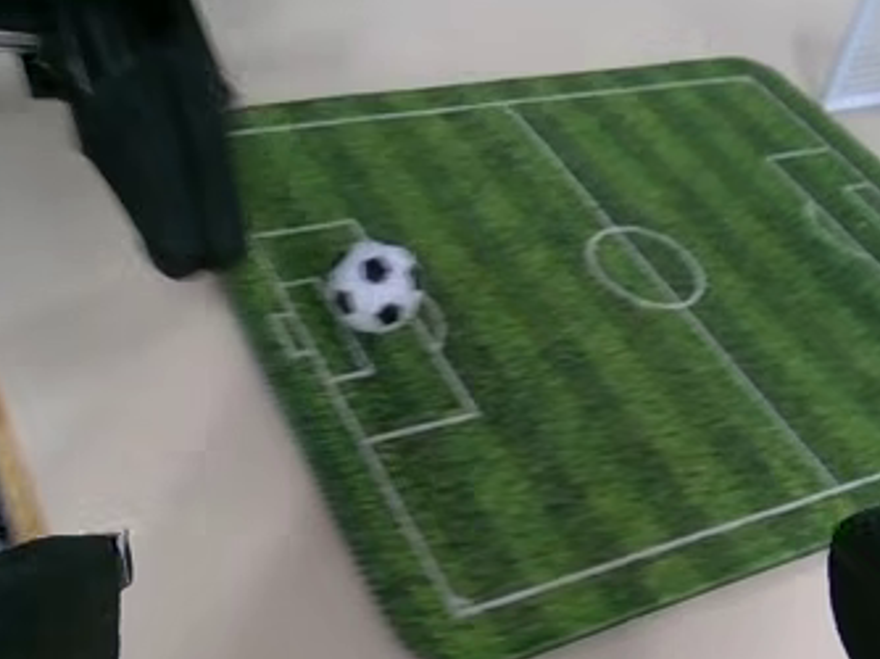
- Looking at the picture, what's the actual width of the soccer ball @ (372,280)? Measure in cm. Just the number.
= 2.3
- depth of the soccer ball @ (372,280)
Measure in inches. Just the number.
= 10.4
